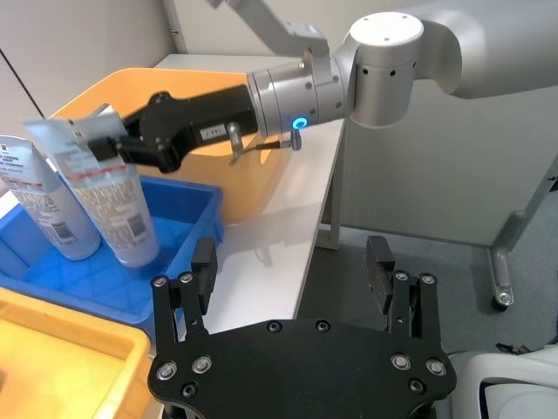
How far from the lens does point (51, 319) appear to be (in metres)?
0.306

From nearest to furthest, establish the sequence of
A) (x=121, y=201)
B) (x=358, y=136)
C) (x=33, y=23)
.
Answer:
(x=121, y=201), (x=33, y=23), (x=358, y=136)

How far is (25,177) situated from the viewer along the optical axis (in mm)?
331

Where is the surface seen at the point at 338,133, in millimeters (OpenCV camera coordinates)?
(102, -130, 581)

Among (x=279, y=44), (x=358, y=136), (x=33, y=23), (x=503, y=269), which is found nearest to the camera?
(x=279, y=44)

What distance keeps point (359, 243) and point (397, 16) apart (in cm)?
103.5

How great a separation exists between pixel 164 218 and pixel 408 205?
32.98 inches

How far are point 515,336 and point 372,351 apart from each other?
3.685 ft

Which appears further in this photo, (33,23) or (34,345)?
(33,23)

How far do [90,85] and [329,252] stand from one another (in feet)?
2.917

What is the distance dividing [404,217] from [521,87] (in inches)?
33.54

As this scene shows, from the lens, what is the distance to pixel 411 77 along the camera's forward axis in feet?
0.939

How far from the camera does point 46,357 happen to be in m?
0.334

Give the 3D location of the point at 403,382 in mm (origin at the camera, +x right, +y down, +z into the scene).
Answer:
(39, 54, 107)

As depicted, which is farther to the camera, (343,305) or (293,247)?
(343,305)

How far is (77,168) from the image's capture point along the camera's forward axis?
0.917ft

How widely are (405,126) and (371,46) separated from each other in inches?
27.11

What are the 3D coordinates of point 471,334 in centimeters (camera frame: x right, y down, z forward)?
(55.9, 36.1, 98.5)

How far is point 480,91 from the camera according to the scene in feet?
0.977

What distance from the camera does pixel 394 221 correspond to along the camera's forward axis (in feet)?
3.738

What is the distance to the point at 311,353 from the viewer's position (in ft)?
0.381

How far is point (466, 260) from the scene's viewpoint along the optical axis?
1.180 m

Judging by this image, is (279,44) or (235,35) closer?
(279,44)
